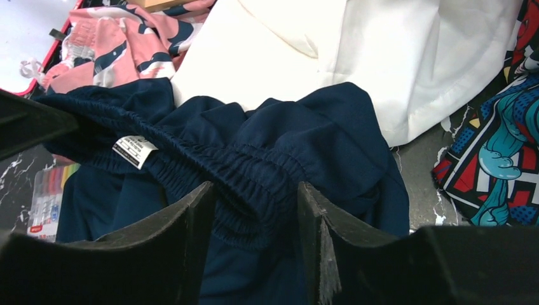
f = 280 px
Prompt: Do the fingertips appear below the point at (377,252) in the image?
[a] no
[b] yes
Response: a

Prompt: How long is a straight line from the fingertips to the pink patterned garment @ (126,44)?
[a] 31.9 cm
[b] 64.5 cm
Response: a

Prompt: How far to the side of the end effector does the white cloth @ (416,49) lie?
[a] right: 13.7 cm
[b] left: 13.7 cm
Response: a

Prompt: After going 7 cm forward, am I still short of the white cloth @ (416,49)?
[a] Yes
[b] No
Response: a

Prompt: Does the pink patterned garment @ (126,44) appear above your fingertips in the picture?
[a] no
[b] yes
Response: b

